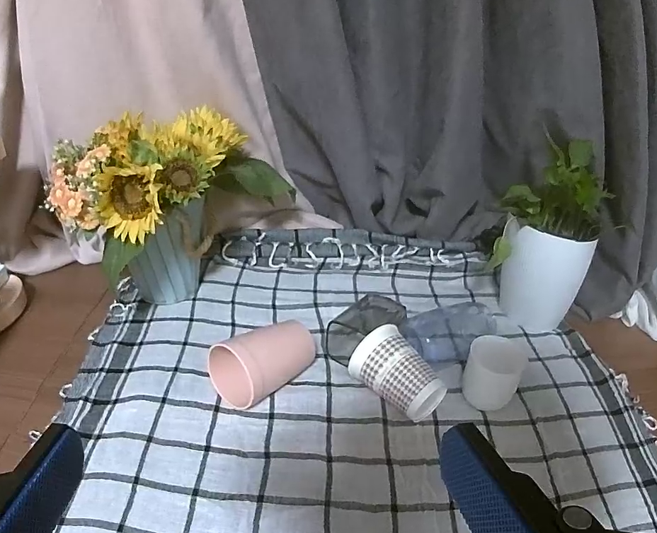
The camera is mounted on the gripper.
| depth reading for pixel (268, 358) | 42 centimeters. |
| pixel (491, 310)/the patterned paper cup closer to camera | The patterned paper cup. |
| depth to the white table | Not in view. |
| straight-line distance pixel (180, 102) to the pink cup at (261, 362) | 43 centimeters. |
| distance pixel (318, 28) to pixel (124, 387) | 52 centimeters. |
